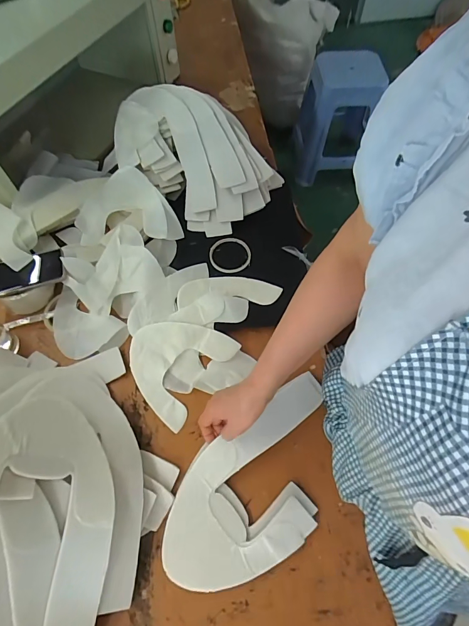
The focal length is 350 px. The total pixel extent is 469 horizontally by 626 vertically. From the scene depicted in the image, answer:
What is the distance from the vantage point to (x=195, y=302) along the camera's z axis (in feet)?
2.14

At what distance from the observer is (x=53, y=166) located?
81.6 centimetres

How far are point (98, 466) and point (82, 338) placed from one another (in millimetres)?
244

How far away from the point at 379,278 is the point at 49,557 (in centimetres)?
49.6

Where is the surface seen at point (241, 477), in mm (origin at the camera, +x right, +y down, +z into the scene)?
(11, 252, 543)

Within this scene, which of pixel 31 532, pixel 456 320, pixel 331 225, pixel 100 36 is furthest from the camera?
pixel 331 225

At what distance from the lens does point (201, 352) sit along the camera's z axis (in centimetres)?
63.2

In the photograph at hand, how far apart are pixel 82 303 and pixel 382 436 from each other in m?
0.58

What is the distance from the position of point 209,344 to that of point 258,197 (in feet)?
1.08

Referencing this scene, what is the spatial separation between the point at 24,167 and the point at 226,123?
19.77 inches

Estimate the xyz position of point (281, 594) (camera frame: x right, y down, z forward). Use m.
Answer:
(0.064, 0.383, 0.482)

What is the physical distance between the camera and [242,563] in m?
0.48

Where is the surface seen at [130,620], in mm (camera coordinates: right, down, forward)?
(-139, 408, 469)

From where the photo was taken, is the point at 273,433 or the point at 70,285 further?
the point at 70,285

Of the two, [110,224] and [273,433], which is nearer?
[273,433]

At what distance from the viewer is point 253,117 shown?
0.94 metres

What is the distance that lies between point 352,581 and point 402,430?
384 millimetres

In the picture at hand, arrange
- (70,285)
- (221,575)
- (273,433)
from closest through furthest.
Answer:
(221,575) < (273,433) < (70,285)

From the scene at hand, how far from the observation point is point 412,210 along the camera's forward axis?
8.89 inches

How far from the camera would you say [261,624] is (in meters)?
0.47

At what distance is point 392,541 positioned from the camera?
1.250ft

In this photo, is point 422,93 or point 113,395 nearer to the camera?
point 422,93

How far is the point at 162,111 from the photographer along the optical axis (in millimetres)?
742
